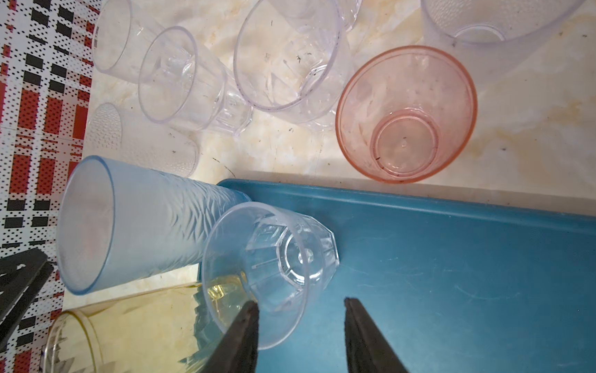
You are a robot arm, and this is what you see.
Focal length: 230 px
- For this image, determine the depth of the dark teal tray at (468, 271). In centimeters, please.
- It's roughly 17.2 centimeters from the lens.
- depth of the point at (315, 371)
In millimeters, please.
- That's 216 millimeters.
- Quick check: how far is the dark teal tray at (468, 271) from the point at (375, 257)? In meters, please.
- Around 0.066 meters.
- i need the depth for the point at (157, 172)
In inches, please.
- Around 6.9 inches.
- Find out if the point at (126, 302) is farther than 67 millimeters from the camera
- yes
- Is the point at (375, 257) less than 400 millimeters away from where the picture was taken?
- yes
